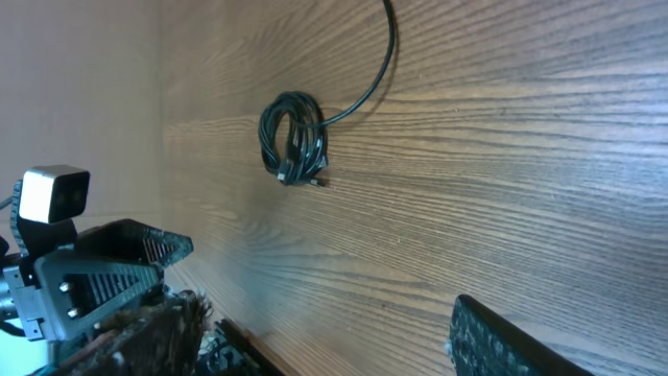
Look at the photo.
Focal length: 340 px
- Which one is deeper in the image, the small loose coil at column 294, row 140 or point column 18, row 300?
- the small loose coil at column 294, row 140
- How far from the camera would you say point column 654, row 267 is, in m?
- 0.181 m
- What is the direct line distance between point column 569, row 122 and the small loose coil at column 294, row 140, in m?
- 0.265 m
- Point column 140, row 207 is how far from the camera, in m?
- 0.867 m
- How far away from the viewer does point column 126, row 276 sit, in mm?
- 253 mm
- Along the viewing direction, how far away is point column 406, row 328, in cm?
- 30.6 cm
